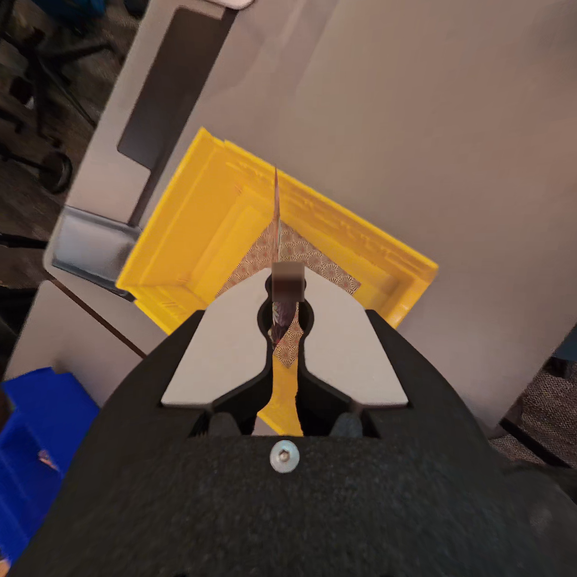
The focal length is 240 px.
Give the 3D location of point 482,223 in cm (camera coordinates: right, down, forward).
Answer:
(22.4, -7.5, 28.0)

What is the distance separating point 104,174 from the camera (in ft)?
1.44

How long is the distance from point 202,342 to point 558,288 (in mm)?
366

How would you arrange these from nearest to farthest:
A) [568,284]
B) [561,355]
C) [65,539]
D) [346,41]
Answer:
[65,539] → [568,284] → [346,41] → [561,355]

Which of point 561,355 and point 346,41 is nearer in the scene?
point 346,41

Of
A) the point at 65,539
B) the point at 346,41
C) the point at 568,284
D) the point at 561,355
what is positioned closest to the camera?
the point at 65,539

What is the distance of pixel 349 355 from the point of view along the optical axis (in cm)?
7.6

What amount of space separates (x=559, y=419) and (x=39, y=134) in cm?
272.9

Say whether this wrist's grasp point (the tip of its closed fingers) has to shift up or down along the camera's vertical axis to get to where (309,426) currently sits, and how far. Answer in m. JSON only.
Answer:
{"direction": "down", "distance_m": 0.168}

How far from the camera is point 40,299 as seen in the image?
51.8 cm

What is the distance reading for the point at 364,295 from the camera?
312mm

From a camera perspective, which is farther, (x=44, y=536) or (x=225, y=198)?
(x=225, y=198)

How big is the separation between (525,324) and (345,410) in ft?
1.05

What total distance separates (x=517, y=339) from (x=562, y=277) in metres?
0.08

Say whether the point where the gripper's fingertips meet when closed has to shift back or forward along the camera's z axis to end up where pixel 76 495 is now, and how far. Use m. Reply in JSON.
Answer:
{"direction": "back", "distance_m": 0.096}

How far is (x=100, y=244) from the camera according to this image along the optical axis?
400mm

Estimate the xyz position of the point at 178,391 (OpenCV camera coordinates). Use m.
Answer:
(-0.030, 0.028, 0.065)

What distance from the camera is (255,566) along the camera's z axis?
0.121 ft

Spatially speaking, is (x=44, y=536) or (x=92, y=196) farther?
(x=92, y=196)

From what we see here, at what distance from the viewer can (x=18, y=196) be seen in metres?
1.56

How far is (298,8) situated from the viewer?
1.126ft

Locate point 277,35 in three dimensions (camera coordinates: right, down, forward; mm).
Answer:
(-16, -367, 351)

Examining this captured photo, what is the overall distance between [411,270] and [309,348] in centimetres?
20.6

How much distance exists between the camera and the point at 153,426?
0.06 meters

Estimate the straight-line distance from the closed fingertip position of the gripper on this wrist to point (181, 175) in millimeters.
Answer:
214

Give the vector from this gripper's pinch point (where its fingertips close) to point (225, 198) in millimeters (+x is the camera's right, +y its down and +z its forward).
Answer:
(-88, -118, 200)

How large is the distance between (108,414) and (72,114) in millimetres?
2098
